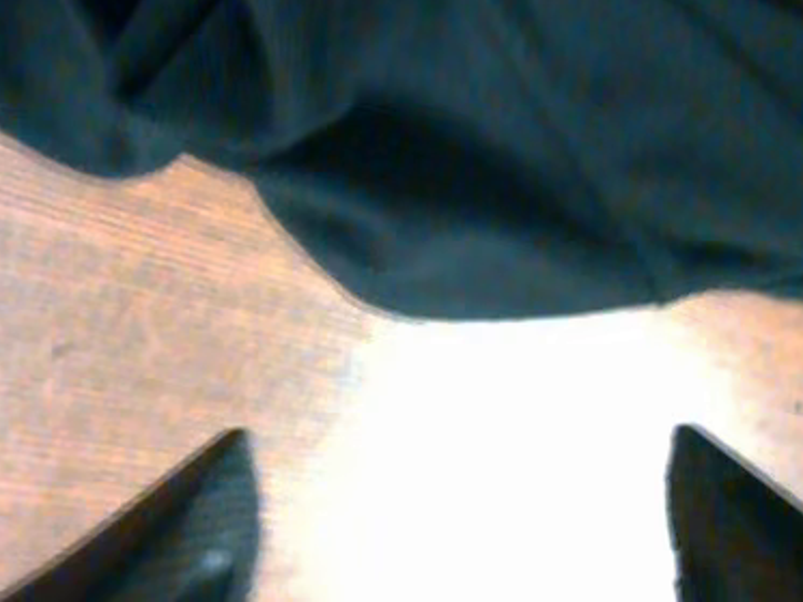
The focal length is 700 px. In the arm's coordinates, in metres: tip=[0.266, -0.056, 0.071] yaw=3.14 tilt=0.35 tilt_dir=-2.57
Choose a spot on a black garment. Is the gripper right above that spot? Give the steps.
Black garment: at (597, 67)
Spot straight below the gripper: (367, 273)
Offset right in the image ~ 0.059 m
Offset up in the image ~ 0.048 m
Image right, in the arm's axes = (cos(yaw), sin(yaw)) = (cos(3.14), sin(3.14)) = (-1.000, 0.002)
Image up, in the arm's axes = (-sin(yaw), cos(yaw)) = (-0.002, -1.000)
Move = offset right * image right + offset up * image up = 0.059 * (-1.000, 0.002) + 0.048 * (-0.002, -1.000) = (-0.059, -0.048) m
Target = tip + move = (0.266, -0.056) + (-0.059, -0.048) = (0.207, -0.104) m
Length of the move = sqrt((-0.059)**2 + (-0.048)**2) = 0.076 m
Lined up (within 0.02 m)? 0.076 >= 0.02, so no
